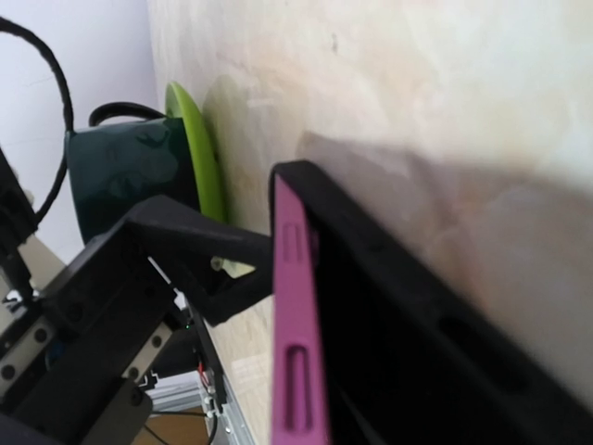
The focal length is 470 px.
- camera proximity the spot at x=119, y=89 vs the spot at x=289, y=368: spot at x=289, y=368
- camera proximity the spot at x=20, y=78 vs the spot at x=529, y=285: spot at x=529, y=285
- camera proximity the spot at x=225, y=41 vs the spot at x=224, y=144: spot at x=225, y=41
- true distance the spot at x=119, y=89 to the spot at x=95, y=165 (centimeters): 43.7
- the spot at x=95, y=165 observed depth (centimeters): 26.4
